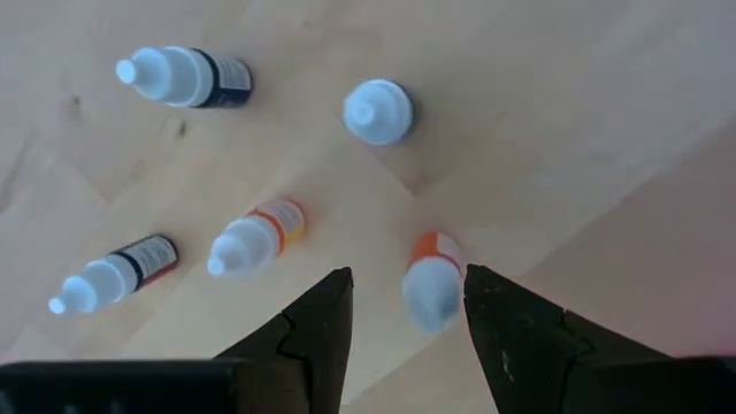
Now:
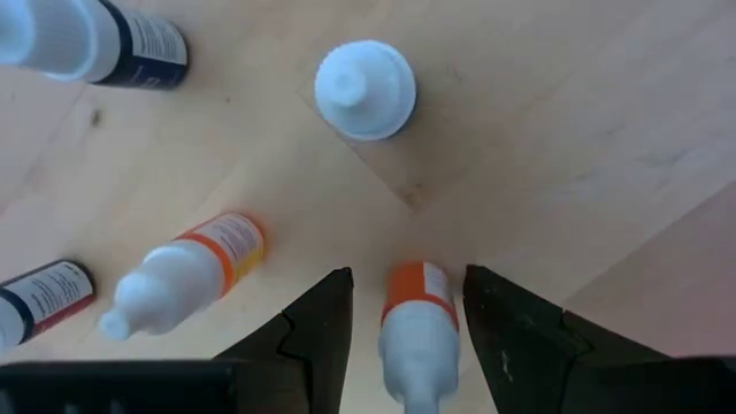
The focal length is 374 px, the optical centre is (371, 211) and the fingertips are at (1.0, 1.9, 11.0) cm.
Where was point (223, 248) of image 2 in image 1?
[279, 223]
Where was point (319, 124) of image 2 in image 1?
[346, 134]
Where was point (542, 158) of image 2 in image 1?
[514, 156]
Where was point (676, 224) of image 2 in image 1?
[618, 204]
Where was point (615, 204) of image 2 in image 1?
[571, 189]
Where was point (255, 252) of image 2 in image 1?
[299, 227]
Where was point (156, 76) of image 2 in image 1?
[232, 100]
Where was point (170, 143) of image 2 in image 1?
[237, 147]
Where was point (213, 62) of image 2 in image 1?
[270, 87]
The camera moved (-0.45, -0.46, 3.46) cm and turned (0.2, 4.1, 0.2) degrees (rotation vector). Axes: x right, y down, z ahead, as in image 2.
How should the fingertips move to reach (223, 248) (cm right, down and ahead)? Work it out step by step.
In image 1: (279, 223)
Lens distortion: small
With the camera's turn undone = (279, 223) rotated by (-0.2, -4.1, -0.2) degrees = (250, 225)
Parallax in x = 250 - 223 = 27 px
Pixels from centre = 250 - 371 = -121 px
Depth = (focal length * move right - pixels from centre * move ahead) / parallax = (374 * (-0.45) - (-121) * 3.46) / 27 = (-168.3 - (-418.66)) / 27 = 250.36 / 27 = 9.3 cm
Right of the camera = (x - centre x) * depth / focal length = (223 - 371) * 9.3 / 374 = -3.7 cm
Down from the camera = (y - centre y) * depth / focal length = (248 - 211) * 9.3 / 374 = 0.9 cm
From the fingertips = (right, down, depth) - fingertips = (-3.7, 0.9, 9.3) - (1.0, 1.9, 11.0) = (-4.7, -1.0, -1.7) cm
Between the fingers? maybe
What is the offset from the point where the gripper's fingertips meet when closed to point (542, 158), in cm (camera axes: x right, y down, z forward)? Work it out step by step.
In image 1: (514, 156)
Lens distortion: small
With the camera's turn undone = (514, 156) rotated by (-0.2, -4.1, -0.2) degrees = (484, 158)
Parallax in x = 484 - 542 = -58 px
Pixels from centre = 484 - 371 = 113 px
Depth = (focal length * move right - pixels from centre * move ahead) / parallax = (374 * (-0.45) - 113 * 3.46) / (-58) = (-168.3 - 390.98) / (-58) = -559.28 / (-58) = 9.6 cm
Right of the camera = (x - centre x) * depth / focal length = (542 - 371) * 9.6 / 374 = 4.4 cm
Down from the camera = (y - centre y) * depth / focal length = (158 - 211) * 9.6 / 374 = -1.4 cm
From the fingertips = (right, down, depth) - fingertips = (4.4, -1.4, 9.6) - (1.0, 1.9, 11.0) = (3.4, -3.3, -1.4) cm
Between the fingers? no
